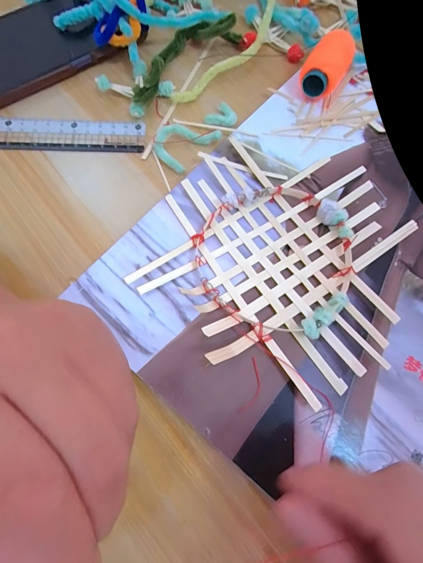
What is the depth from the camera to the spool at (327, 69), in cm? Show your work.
Edges: (349, 31), (305, 97)
True size across the line of sight ~ 6.2 cm
Size in the image = sqrt((349 - 305)**2 + (97 - 31)**2) = 79 px
Focal length ~ 300 px
Distance = focal length * true size / size in the image = 300 * 6.2 / 79 = 23.5 cm
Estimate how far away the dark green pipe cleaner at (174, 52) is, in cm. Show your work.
Edges: (133, 91), (236, 17)
True size across the line of sight ~ 10.4 cm
Size in the image = sqrt((236 - 133)**2 + (91 - 17)**2) = 127 px
Distance = focal length * true size / size in the image = 300 * 10.4 / 127 = 24.6 cm
